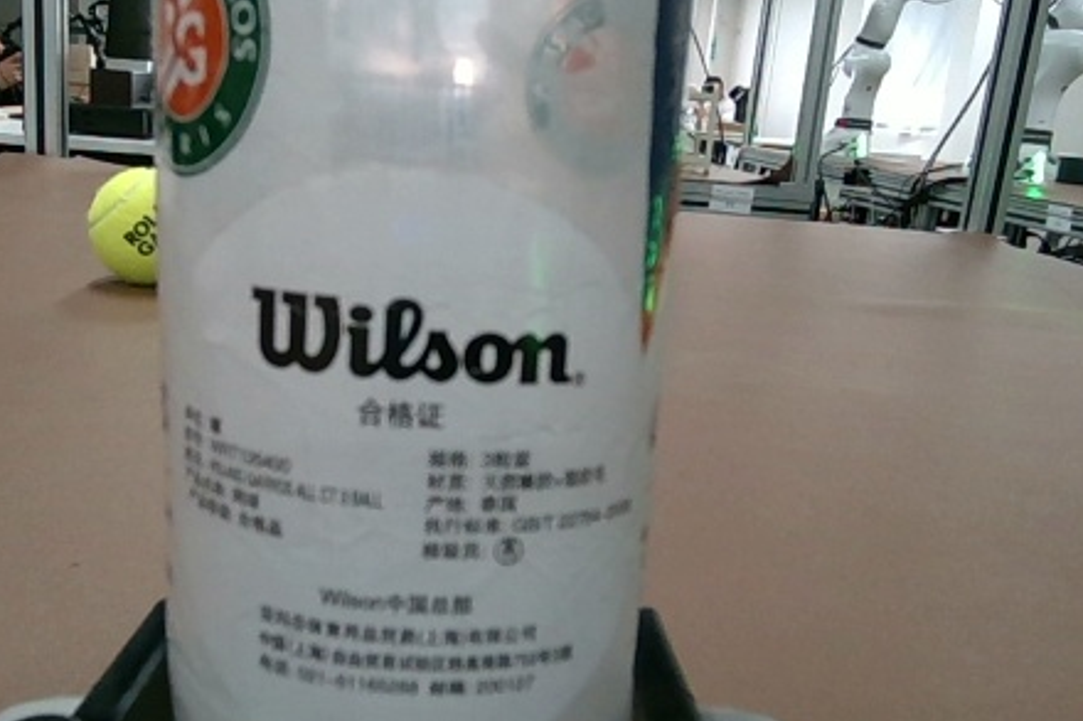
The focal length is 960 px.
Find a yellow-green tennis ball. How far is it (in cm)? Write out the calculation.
Position in the image: (121, 222)
Opposite edges: (123, 171), (123, 279)
Apparent size = 279 - 171 = 108 px
True size ≈ 6.4 cm
Depth = focal length × true size / apparent size = 960 × 6.4 / 108 = 56.9 cm
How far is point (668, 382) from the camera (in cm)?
44.9
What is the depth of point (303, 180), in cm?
9.9
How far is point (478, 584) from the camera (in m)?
0.104
